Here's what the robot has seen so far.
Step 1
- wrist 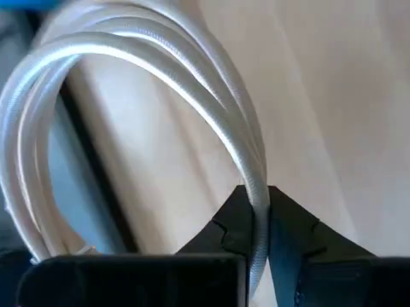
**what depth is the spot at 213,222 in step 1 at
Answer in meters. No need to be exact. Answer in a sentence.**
Its depth is about 0.08 meters.

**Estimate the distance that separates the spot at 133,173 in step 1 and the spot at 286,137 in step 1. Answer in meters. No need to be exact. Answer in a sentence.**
My estimate is 0.15 meters.

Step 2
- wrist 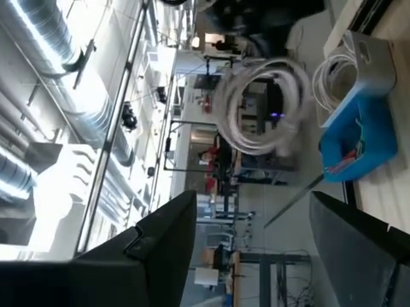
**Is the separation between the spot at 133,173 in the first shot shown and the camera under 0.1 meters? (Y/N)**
N.

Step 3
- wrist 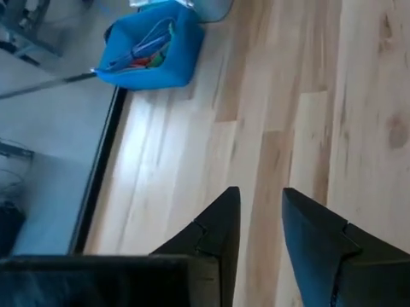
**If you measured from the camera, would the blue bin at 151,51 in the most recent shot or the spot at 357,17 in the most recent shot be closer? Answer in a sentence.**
Pretty sure it's the spot at 357,17 in the most recent shot.

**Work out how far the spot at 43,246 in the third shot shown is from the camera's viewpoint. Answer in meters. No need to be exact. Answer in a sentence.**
I'd say 2.22 meters.

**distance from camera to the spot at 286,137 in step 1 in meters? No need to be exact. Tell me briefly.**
Around 0.18 meters.

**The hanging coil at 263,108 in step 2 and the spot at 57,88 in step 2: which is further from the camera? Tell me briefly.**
Looks like the hanging coil at 263,108 in step 2.

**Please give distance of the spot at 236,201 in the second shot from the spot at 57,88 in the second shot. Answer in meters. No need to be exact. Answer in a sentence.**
The distance is about 3.03 meters.

